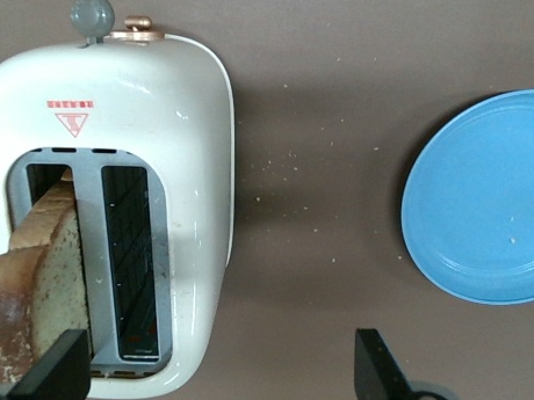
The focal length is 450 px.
the white toaster gripper-relative location:
left 5 centimeters / up 9 centimeters / forward 7 centimeters
sideways move to the blue plate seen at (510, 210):
right 24 centimeters
the blue plate forward separation from fingertips along the gripper's pointing direction:
24 centimeters
